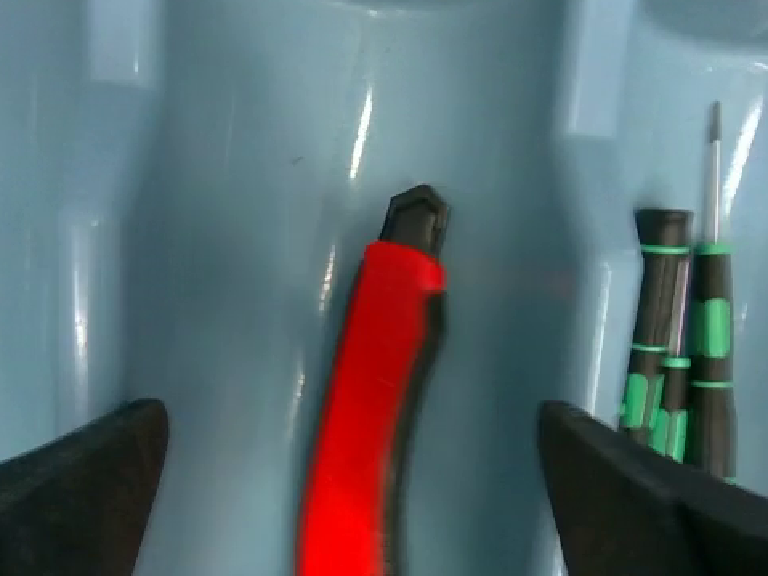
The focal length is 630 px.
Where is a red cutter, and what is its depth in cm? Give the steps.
Location: (380, 368)
Opposite edges: (322, 407), (413, 422)
Size in pixels = √((413 - 322)² + (422 - 407)²) = 92 px
True size ≈ 3.1 cm
Depth = focal length × true size / size in pixels = 630 × 3.1 / 92 = 21.2 cm
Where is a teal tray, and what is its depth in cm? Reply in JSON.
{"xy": [242, 191], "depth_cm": 19.4}
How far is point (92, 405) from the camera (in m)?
0.137
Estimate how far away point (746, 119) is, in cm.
22.3
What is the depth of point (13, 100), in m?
0.184
